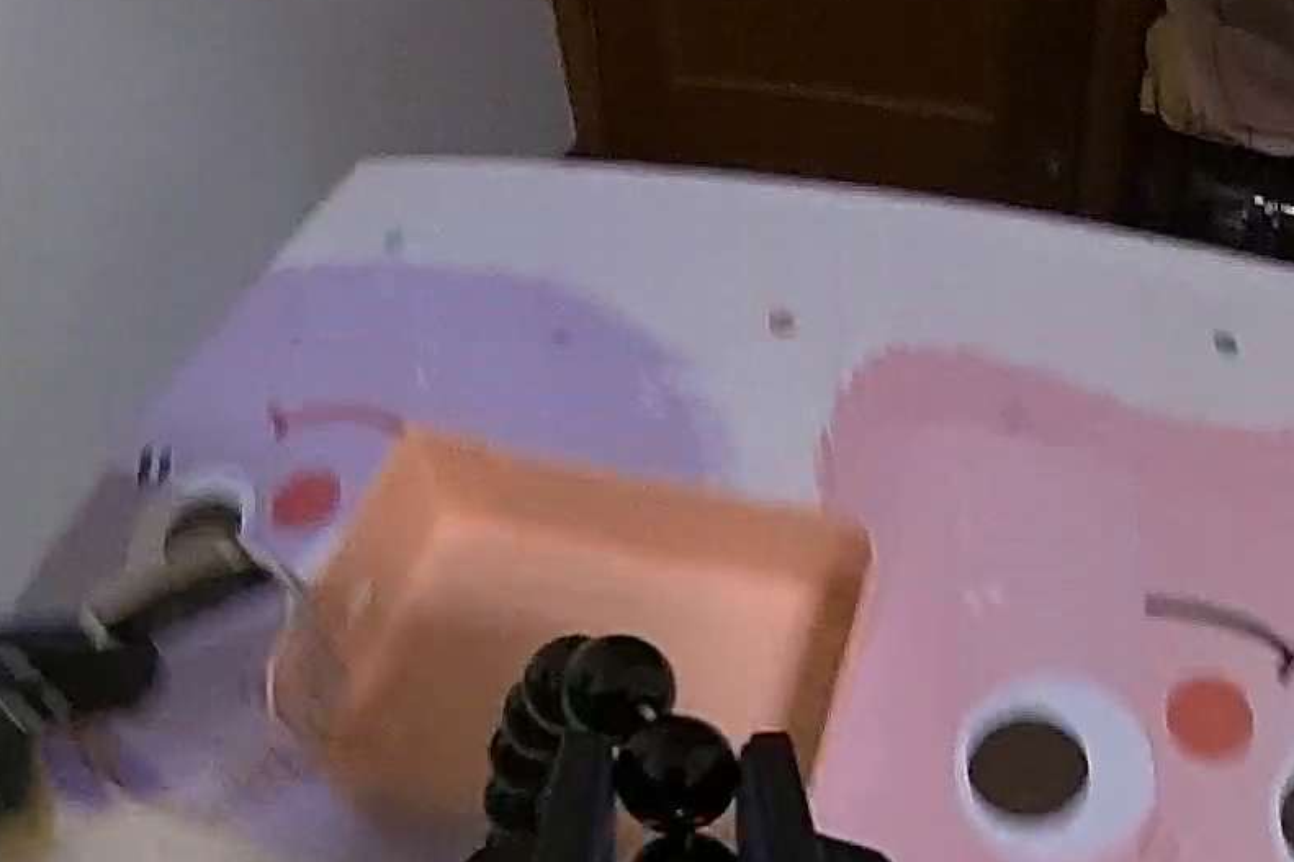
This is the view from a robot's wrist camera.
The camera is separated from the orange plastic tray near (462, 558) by 384 millimeters.
